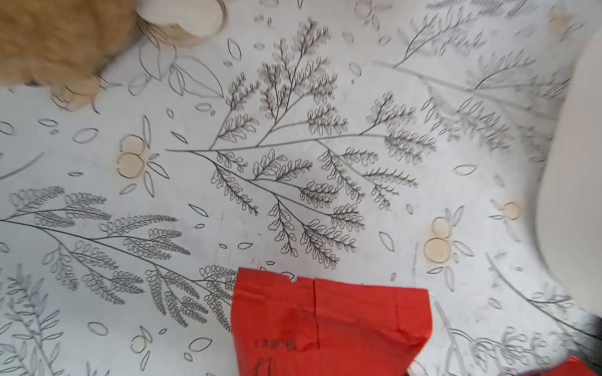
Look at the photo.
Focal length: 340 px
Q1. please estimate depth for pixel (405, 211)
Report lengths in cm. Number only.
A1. 15.5

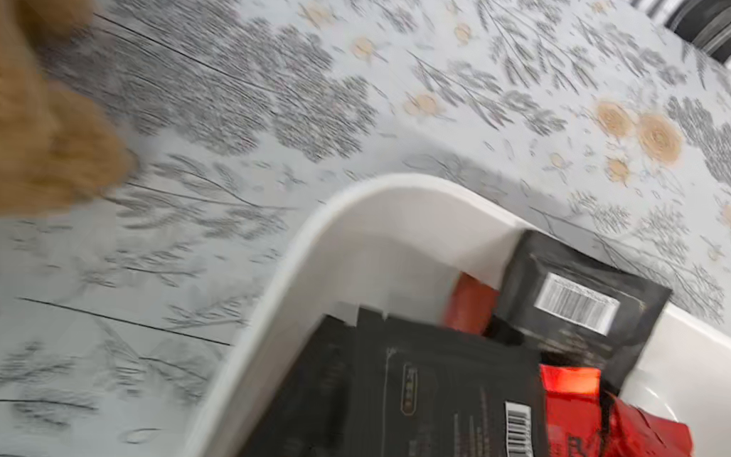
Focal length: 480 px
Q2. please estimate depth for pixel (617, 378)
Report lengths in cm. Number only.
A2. 19.8

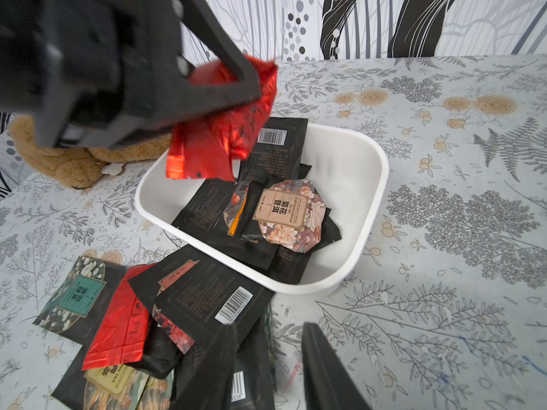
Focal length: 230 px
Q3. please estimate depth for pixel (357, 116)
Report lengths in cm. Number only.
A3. 33.9

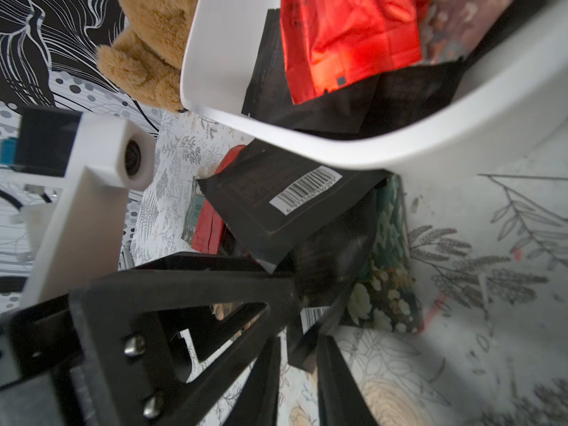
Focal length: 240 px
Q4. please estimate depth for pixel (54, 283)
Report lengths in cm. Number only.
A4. 10.7

